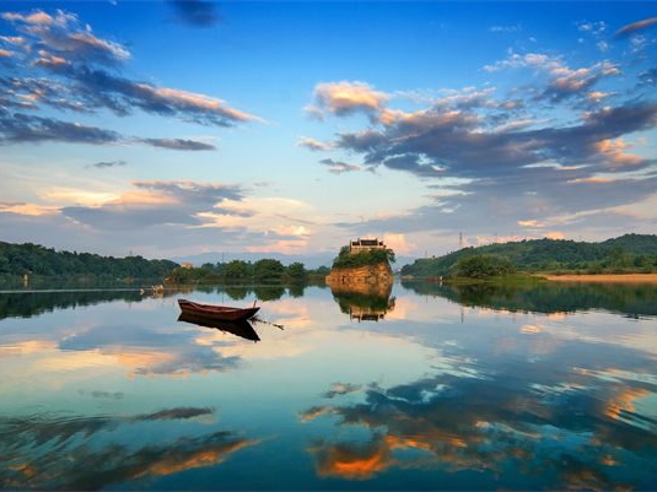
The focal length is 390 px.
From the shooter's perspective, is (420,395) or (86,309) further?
(86,309)

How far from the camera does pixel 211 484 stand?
888cm

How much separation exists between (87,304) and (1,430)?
51026mm

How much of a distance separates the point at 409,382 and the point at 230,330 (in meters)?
20.5

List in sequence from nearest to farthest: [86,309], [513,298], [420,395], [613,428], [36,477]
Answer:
[36,477], [613,428], [420,395], [86,309], [513,298]

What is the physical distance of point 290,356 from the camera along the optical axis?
23.1 m

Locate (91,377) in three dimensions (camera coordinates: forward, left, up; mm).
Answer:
(18646, 11083, -6177)

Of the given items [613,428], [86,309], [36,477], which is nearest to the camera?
[36,477]

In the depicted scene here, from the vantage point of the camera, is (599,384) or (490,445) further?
(599,384)

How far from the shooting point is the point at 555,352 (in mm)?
22356

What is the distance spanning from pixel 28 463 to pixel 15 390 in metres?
8.43

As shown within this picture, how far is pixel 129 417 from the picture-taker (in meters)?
13.2

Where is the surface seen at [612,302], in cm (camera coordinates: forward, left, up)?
(5238, -3823, -768)

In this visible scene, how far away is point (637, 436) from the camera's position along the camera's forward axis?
11.1m

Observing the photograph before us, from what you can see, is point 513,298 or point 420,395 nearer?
point 420,395

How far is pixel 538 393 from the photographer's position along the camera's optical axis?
1514 cm

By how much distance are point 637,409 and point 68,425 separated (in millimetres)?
18788

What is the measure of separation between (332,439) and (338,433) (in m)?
0.45

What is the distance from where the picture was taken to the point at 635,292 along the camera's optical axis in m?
70.4

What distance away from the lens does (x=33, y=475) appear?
935 cm

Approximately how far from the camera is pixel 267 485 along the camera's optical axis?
892 centimetres

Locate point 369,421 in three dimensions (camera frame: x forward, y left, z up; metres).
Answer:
(12.44, -1.29, -5.57)

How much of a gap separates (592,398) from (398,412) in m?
7.53
